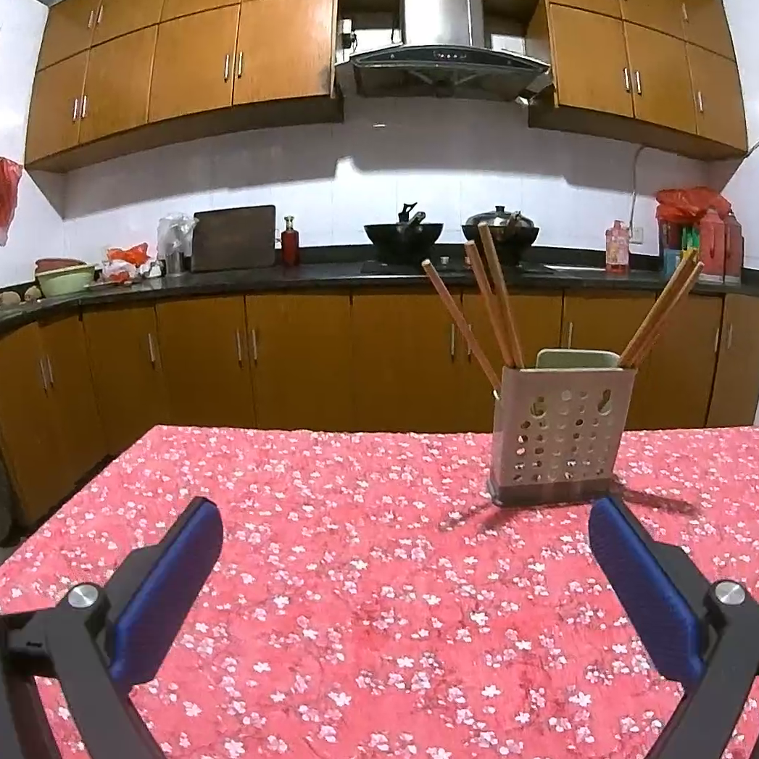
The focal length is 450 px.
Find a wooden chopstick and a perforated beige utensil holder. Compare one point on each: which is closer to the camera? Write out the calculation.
Wooden chopstick: at (471, 246), depth ~ 32.9 cm
Perforated beige utensil holder: at (560, 413), depth ~ 39.6 cm
Comparison: 32.9 < 39.6
Closer: wooden chopstick
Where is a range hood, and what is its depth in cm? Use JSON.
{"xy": [443, 56], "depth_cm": 137.8}
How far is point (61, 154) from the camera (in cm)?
147.6
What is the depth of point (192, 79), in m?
1.398
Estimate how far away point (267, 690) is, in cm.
21.5
